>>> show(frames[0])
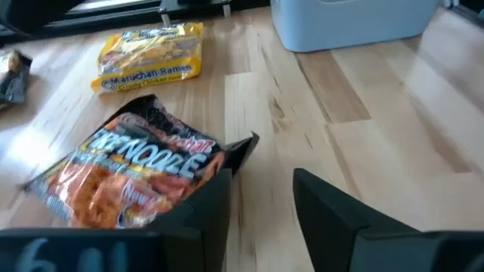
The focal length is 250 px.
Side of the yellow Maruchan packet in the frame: left.
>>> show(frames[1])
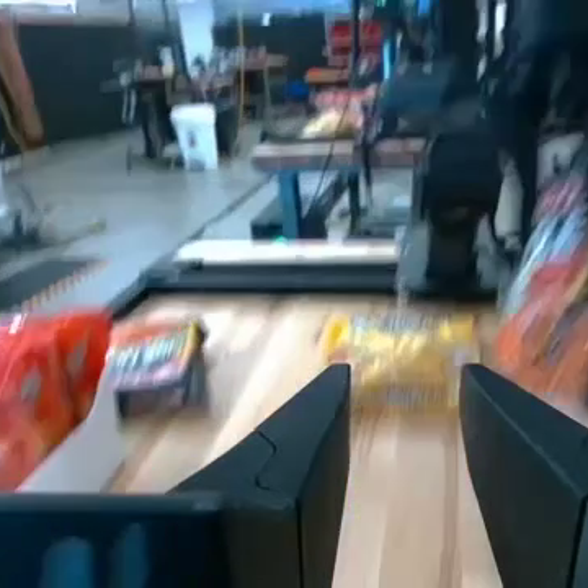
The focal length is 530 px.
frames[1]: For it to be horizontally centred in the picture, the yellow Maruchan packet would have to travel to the left.
